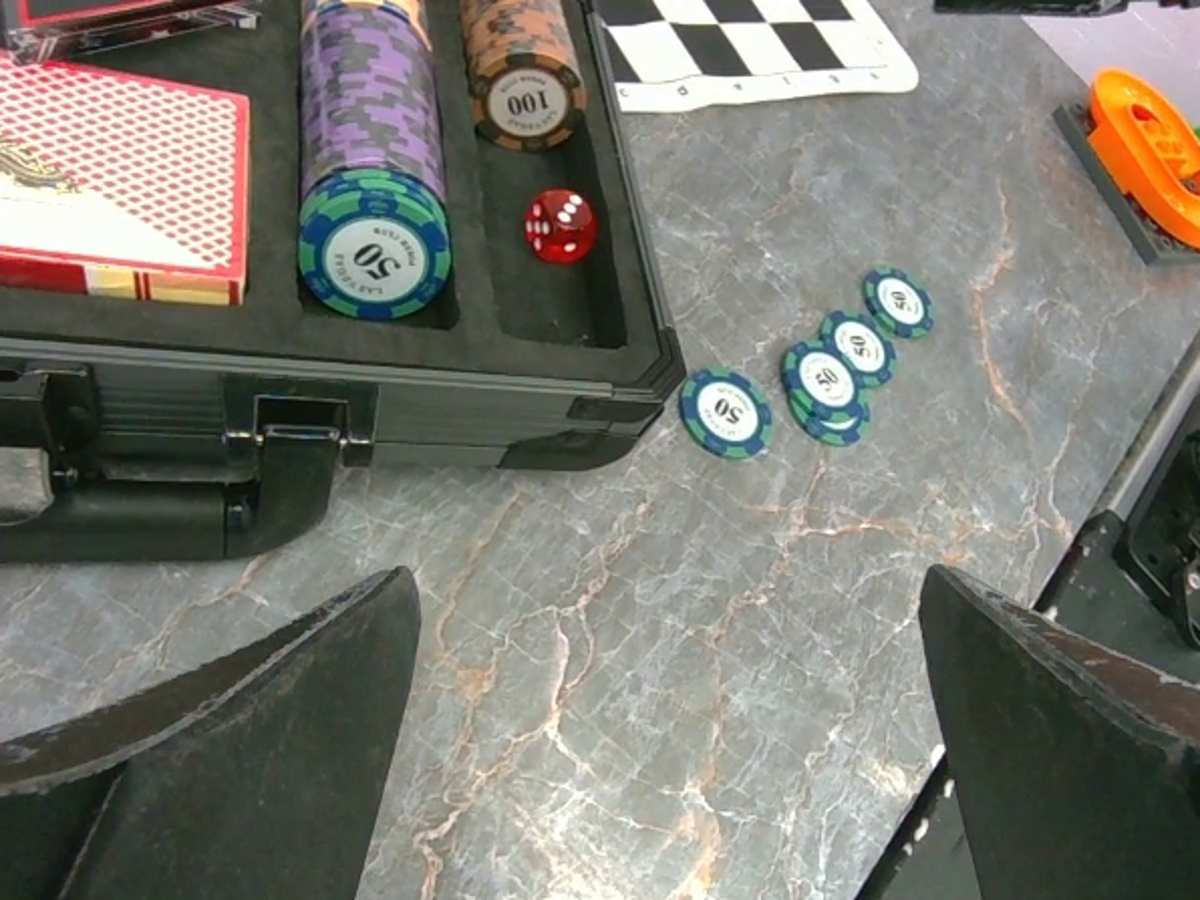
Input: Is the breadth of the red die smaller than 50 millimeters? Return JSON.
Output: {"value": true}
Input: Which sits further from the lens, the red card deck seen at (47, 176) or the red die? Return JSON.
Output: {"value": "red die"}
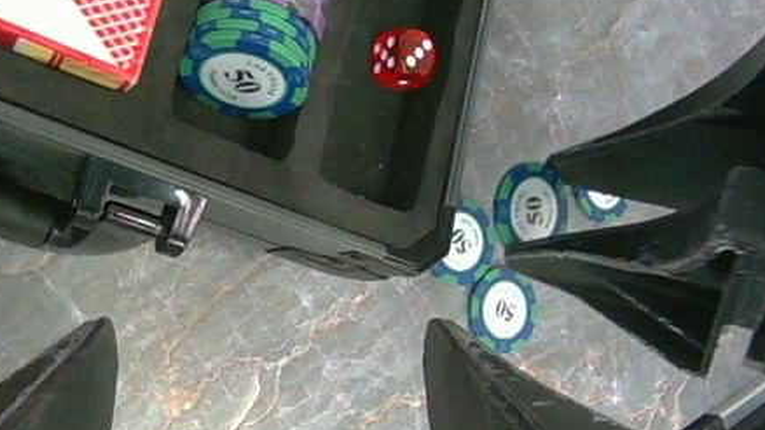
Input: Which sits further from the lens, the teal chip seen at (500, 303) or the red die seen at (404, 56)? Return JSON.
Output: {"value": "teal chip"}
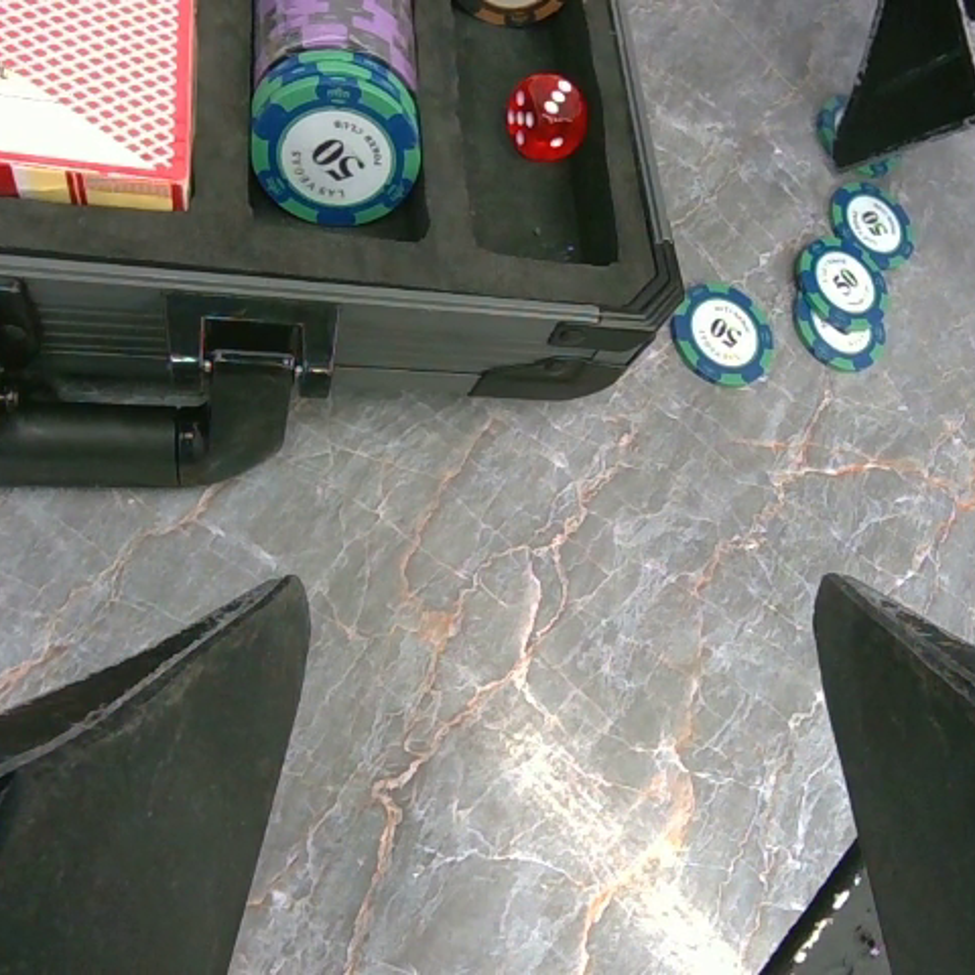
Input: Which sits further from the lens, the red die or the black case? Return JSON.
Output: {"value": "red die"}
